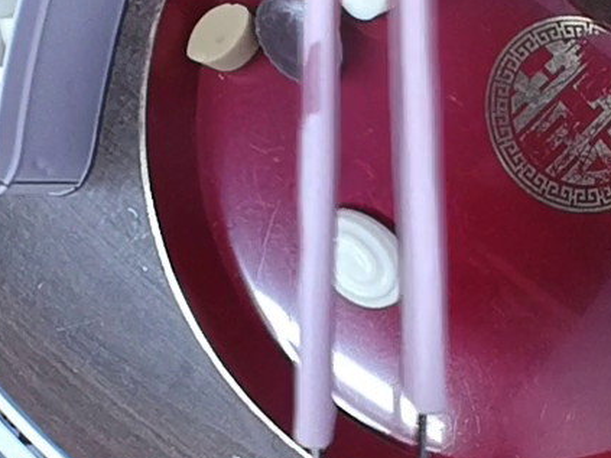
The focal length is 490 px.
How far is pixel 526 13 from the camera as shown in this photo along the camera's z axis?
14.8 cm

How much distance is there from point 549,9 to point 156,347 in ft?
0.661

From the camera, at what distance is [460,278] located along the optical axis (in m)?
0.162

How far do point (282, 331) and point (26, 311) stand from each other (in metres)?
0.135

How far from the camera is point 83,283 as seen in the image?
0.204 m

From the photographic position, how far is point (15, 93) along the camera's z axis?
0.145 meters

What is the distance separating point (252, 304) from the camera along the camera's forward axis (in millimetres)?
179

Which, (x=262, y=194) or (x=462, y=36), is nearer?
(x=462, y=36)

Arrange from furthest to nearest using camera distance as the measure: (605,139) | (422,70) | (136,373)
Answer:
1. (136,373)
2. (605,139)
3. (422,70)

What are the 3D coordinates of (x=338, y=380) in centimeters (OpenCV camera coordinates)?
(1.2, 5.6, 17.4)

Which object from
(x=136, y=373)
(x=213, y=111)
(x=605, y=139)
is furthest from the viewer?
(x=136, y=373)

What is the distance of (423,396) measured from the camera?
74mm

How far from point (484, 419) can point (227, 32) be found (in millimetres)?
166

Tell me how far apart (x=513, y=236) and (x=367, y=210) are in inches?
2.02

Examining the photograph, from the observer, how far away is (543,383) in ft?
0.517

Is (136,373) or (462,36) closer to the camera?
(462,36)

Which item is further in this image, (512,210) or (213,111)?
(213,111)

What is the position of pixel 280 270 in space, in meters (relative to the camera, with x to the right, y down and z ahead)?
(-0.009, 0.015, 0.177)

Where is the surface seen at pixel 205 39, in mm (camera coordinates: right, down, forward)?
(-36, -65, 160)

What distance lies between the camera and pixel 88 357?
207mm

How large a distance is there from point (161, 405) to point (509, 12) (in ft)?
0.685

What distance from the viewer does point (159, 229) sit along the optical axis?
0.525 feet

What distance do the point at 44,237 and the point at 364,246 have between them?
0.151 meters
